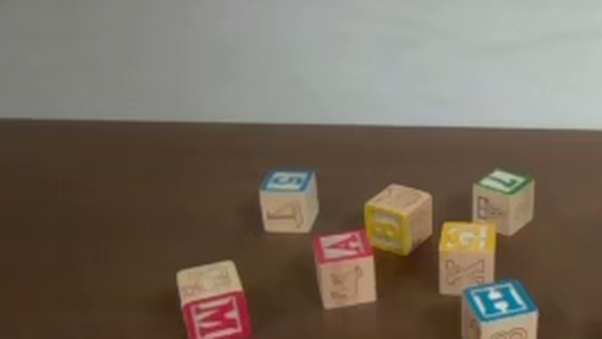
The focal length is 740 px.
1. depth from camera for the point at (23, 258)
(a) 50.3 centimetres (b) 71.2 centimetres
(a) 50.3 centimetres
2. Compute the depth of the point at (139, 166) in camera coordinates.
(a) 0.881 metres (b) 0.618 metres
(b) 0.618 metres
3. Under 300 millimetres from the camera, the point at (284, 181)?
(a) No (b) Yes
(a) No
